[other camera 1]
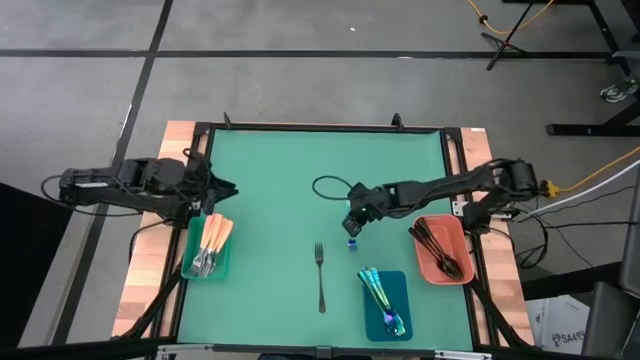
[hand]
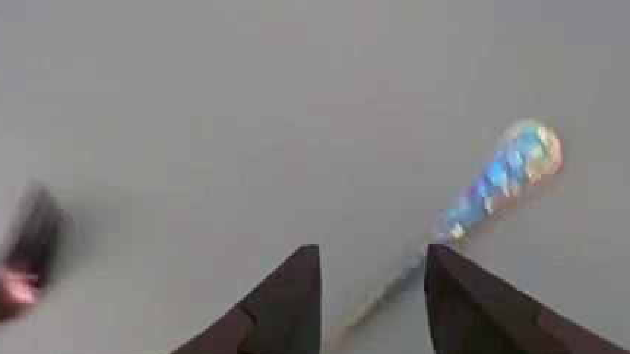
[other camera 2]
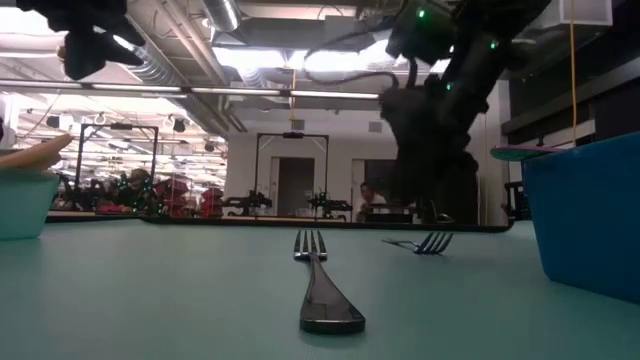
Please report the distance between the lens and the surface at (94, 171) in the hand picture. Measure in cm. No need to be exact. Somewhere near 20 cm.
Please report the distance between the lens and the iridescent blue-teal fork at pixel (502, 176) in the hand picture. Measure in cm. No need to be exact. Around 16 cm.
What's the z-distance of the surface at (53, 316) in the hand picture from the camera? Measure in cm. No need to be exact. I'd estimate 20 cm.
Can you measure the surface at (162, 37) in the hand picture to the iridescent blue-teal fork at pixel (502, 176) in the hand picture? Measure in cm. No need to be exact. Roughly 15 cm.
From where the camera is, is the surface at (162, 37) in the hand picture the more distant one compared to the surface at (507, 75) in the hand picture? yes
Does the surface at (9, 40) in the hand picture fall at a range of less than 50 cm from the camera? yes
